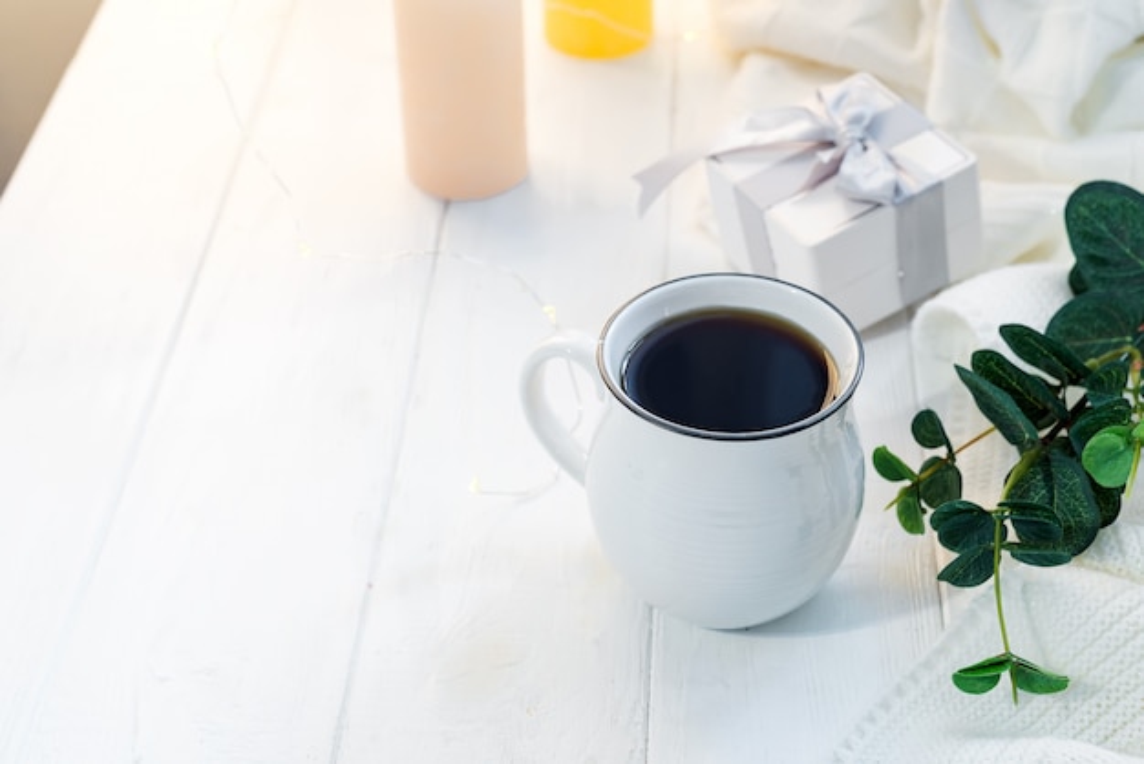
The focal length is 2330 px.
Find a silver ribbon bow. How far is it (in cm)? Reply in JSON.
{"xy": [823, 134], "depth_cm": 90.2}
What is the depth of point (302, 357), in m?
0.898
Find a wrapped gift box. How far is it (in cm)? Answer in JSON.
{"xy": [850, 225], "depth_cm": 87.6}
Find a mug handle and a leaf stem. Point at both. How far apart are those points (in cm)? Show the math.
Mug handle: pixel (543, 406), depth ≈ 77.5 cm
Leaf stem: pixel (998, 593), depth ≈ 72.8 cm
Offset in the image plane ≈ 15.4 cm
Depth offset = 77.5 − 72.8 = 4.7 cm
Distance = √(offset in the image plane² + depth offset²) = √(15.4² + 4.7²) = 16.1 cm
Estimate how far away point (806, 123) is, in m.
0.908
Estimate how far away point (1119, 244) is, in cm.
82.0
